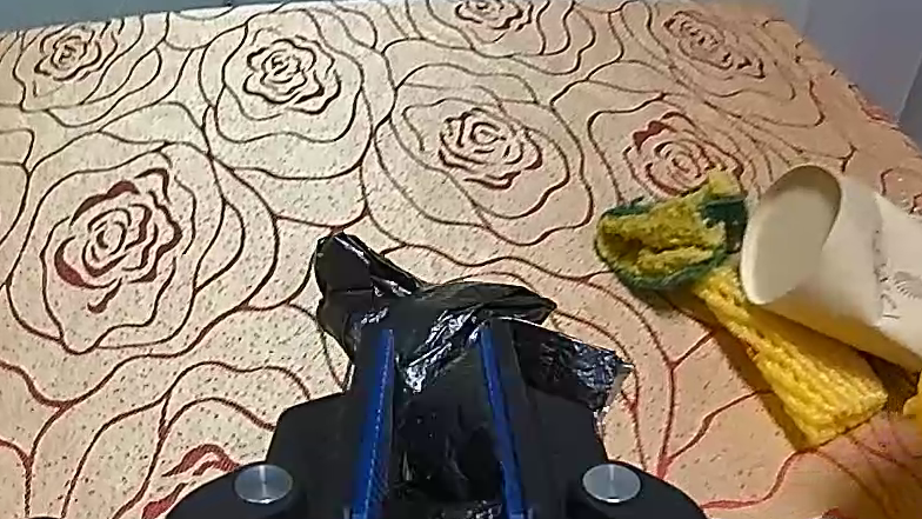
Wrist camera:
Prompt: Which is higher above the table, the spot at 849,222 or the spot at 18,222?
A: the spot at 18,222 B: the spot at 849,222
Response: B

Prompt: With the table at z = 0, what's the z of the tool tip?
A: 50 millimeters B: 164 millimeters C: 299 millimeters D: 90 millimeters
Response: D

